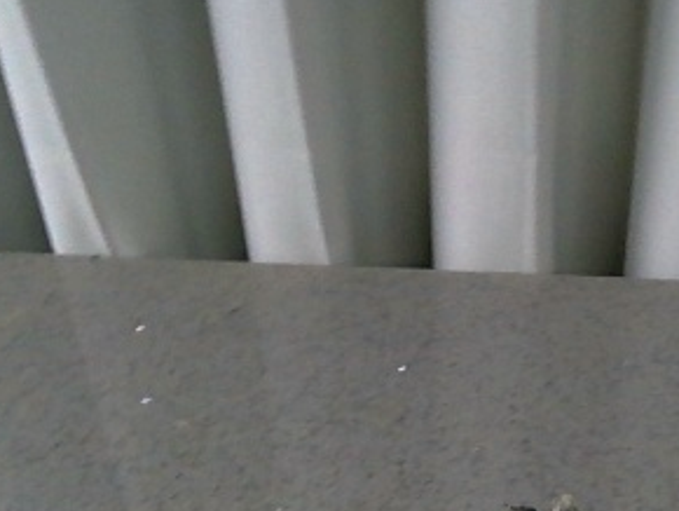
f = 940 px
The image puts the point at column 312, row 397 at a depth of 0.51 m.
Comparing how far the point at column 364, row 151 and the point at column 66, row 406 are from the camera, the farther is the point at column 364, row 151.
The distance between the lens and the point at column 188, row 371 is 0.55 m.
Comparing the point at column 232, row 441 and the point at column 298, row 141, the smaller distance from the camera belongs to the point at column 232, row 441.
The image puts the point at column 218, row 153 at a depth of 0.66 m.
